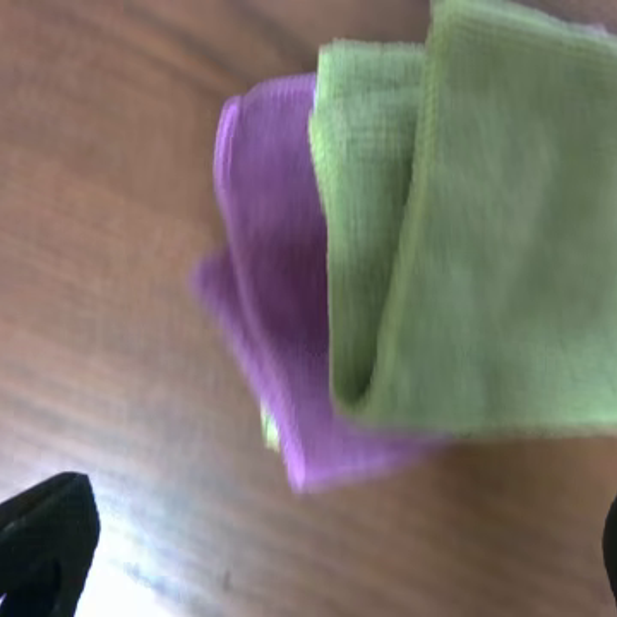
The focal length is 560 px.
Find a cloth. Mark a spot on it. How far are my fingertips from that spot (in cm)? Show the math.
Where the fingertips would meet: at (341, 506), depth ≈ 9.5 cm
Cloth: at (261, 283), depth ≈ 16.8 cm
Forward = object depth − fingertip depth = 16.8 − 9.5 = 7.3 cm
Right of the fingertips ≈ -2.5 cm
Down from the fingertips ≈ -4.2 cm
Distance = √(forward² + right² + down²) = √(7.3² + (-2.5)² + (-4.2)²) = 8.8 cm
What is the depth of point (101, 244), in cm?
21.5
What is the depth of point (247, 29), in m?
0.230
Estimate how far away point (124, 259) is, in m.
0.216
